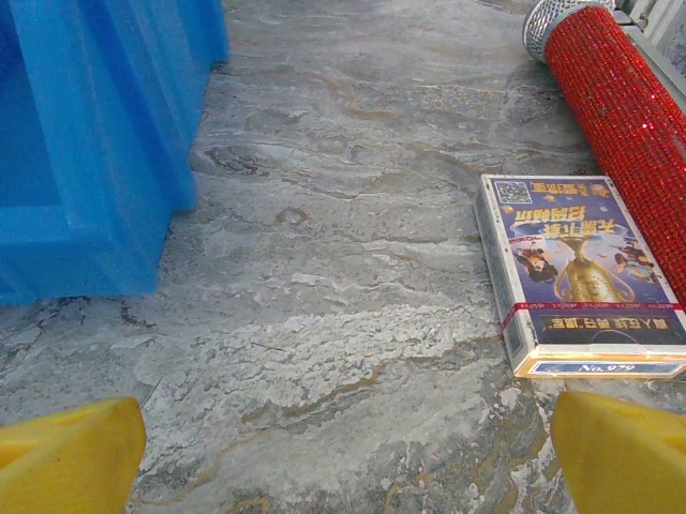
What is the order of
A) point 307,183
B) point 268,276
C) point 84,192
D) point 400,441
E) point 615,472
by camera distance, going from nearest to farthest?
point 615,472 < point 84,192 < point 400,441 < point 268,276 < point 307,183

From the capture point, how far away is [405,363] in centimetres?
15.6

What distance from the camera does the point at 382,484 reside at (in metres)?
0.132

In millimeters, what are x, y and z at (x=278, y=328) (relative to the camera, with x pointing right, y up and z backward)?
(-26, -28, -165)

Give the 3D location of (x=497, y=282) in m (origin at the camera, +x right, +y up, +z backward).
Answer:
(0.062, -0.010, -0.169)

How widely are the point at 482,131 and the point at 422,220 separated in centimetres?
8.0

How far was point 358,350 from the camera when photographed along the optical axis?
15.9 centimetres

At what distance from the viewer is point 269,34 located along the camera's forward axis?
1.009ft

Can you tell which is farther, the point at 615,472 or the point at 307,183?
the point at 307,183

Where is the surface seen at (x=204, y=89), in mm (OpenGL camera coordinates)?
(-86, 103, -256)

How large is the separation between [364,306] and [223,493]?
8.2 centimetres

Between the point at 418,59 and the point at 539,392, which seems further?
the point at 418,59

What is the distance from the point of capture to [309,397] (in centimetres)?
14.8

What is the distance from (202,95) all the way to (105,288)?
0.497 ft

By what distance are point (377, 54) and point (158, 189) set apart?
189 mm

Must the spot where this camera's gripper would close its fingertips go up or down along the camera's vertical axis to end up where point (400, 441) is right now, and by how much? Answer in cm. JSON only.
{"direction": "down", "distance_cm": 2.6}

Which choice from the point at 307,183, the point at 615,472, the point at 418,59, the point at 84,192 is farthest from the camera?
the point at 418,59

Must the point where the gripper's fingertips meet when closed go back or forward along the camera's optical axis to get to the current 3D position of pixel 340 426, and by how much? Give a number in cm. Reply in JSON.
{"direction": "forward", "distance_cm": 4.9}

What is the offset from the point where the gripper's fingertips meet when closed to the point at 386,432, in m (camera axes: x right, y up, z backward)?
(0.013, -0.024, -0.048)

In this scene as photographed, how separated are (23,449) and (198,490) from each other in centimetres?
7.4

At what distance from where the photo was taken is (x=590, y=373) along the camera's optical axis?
0.488 ft

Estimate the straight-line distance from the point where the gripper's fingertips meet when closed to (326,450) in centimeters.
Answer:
5.4

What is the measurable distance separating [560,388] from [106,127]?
17.9cm

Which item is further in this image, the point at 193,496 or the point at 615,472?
the point at 193,496

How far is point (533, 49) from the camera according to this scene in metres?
0.267

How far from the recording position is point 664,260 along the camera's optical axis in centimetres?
15.8

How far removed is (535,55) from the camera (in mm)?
269
